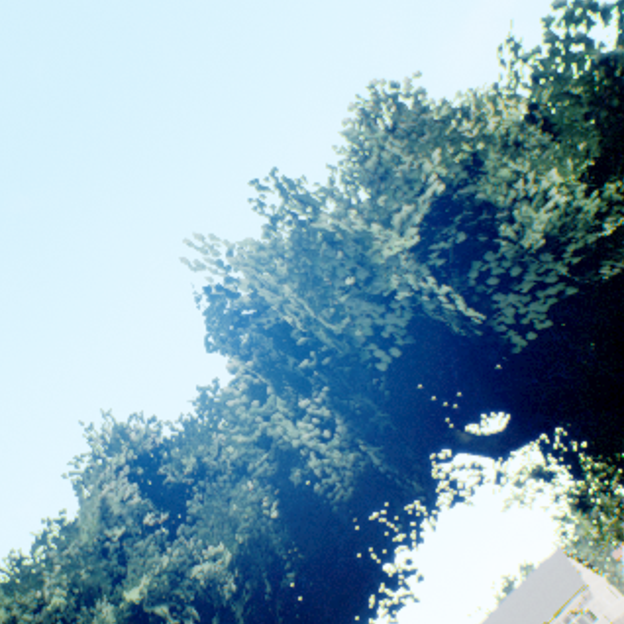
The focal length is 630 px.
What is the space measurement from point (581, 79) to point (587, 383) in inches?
384

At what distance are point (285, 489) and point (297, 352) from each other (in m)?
14.8

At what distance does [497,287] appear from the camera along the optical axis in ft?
63.7

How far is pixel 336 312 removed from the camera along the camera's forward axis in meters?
17.7

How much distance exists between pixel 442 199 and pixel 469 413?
47.5ft

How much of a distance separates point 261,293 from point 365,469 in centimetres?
818

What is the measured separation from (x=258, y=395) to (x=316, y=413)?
437 cm

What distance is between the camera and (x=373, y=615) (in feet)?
128

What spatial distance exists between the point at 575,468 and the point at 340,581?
25525 mm

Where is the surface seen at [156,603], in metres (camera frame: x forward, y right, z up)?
(29.55, -7.71, -14.33)

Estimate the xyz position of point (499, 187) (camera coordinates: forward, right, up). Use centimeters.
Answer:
(2142, 561, 388)

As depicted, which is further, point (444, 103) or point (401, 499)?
point (444, 103)

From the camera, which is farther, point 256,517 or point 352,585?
point 352,585

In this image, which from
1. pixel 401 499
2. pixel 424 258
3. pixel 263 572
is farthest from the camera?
pixel 263 572

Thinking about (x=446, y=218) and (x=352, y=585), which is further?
(x=352, y=585)

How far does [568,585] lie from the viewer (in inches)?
2706

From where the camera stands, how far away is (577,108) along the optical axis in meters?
22.1

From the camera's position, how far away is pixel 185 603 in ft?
100

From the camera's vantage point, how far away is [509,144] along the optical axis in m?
21.5

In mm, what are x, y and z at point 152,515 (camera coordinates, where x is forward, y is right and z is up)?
(40474, -10812, -13652)

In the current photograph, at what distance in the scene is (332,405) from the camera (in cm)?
2374

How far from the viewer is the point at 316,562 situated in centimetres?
3819

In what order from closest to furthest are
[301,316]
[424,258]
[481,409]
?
[301,316], [424,258], [481,409]
